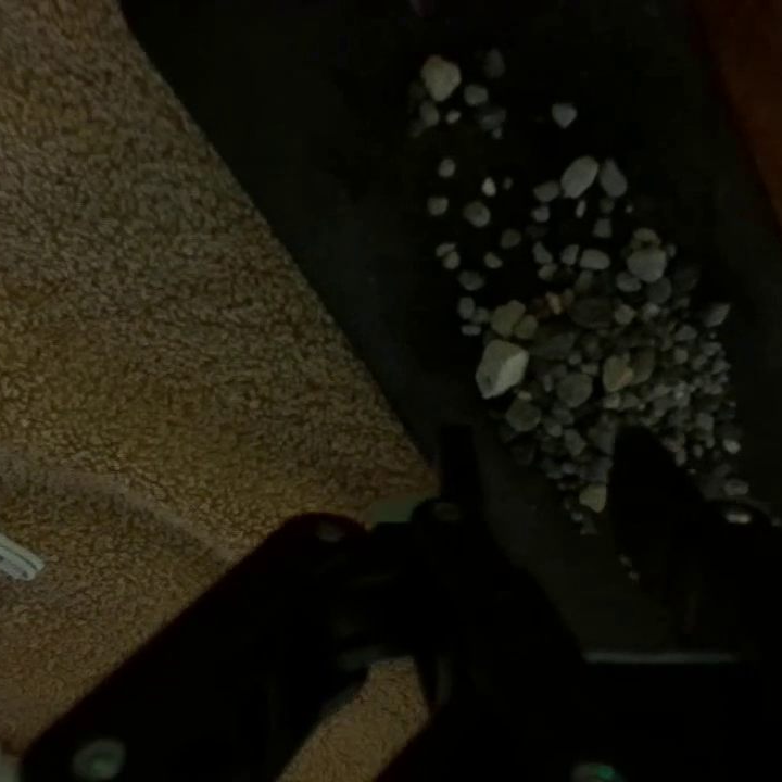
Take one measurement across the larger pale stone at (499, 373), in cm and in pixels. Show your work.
Real size ≈ 1.5 cm
Edges: (490, 398), (511, 343)
Size in the image = sqrt((511 - 490)^2 + (398 - 343)^2) = 59 px
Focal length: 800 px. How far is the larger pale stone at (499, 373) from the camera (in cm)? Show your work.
Distance = focal length * real size / size in the image = 800 * 1.5 / 59 = 20.3 cm
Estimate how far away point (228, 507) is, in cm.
23.1
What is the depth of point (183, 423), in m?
0.23
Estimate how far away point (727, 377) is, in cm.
19.8
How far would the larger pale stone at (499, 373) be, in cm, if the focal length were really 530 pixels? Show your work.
Distance = focal length * real size / size in the image = 530 * 1.5 / 59 = 13.5 cm
